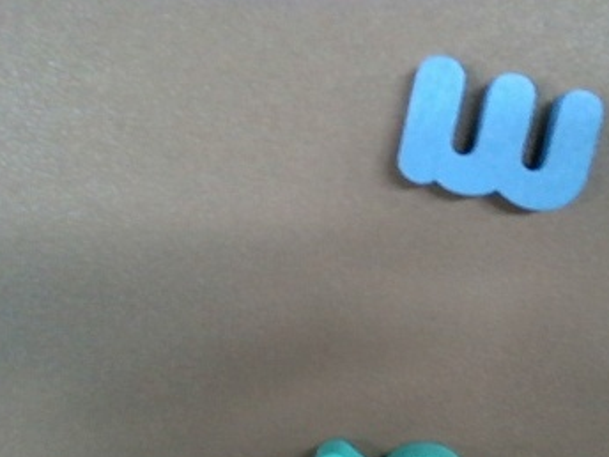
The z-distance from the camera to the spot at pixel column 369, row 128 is 0.139 m.
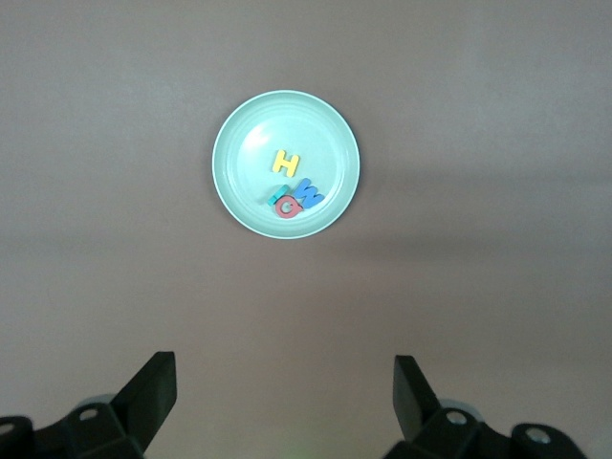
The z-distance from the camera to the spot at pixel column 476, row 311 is 0.598 m.
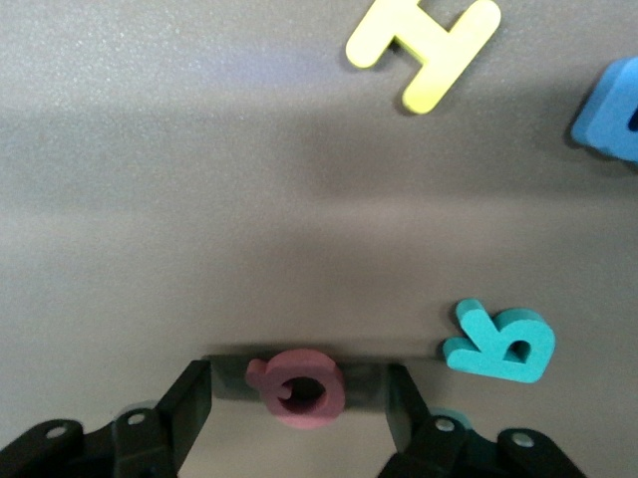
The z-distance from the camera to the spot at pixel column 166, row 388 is 0.158 m.
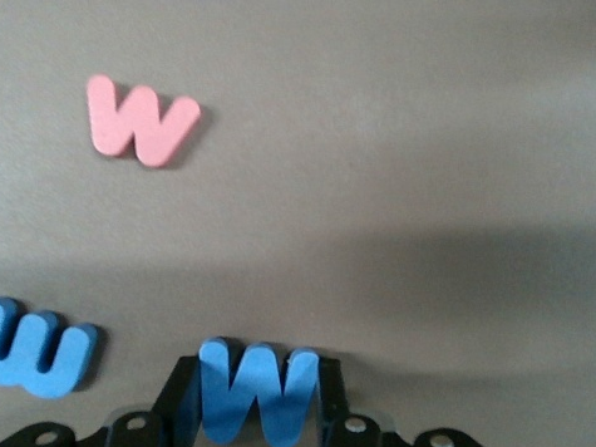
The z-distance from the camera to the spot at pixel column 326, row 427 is 0.123 m.
